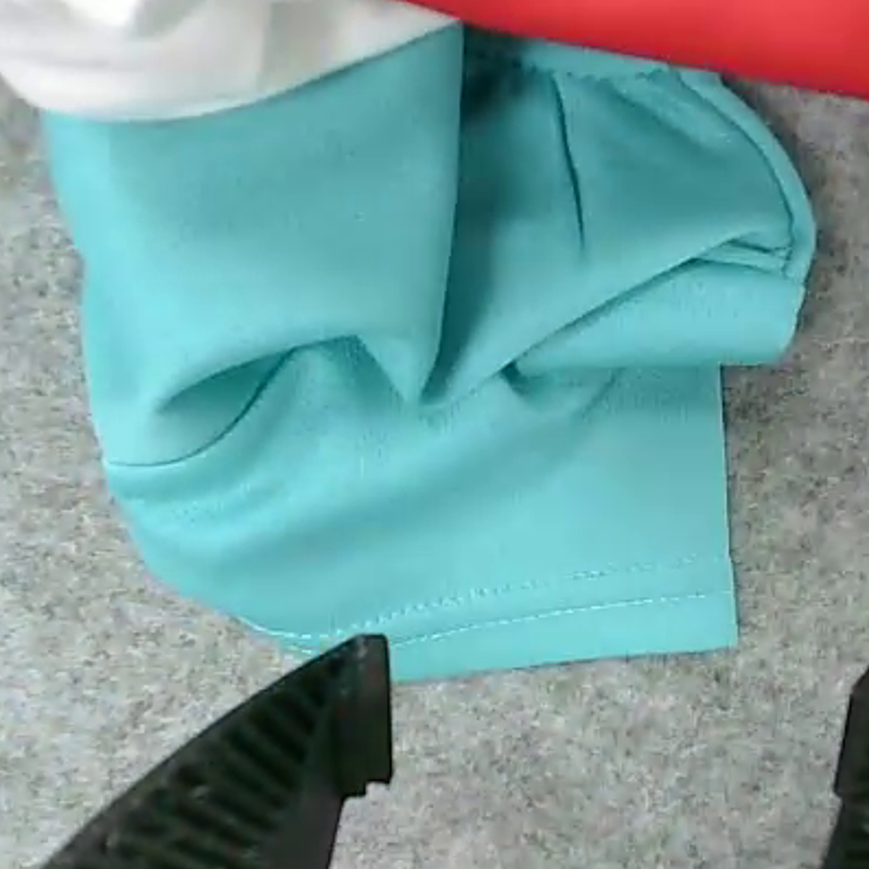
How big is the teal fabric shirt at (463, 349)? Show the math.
Physical size ≈ 10.7 cm
Opposite edges: (91, 389), (794, 315)
Apparent size = √((794 − 91)² + (389 − 315)²) = 707 px
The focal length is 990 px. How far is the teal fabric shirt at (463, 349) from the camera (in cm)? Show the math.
Depth = focal length × physical size ÷ apparent size = 990 × 10.7 ÷ 707 = 15.0 cm
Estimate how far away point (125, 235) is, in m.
0.128
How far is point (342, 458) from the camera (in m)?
0.158
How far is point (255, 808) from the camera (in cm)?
9.4
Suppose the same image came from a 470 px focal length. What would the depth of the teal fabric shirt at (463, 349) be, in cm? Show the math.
Depth = focal length × physical size ÷ apparent size = 470 × 10.7 ÷ 707 = 7.1 cm
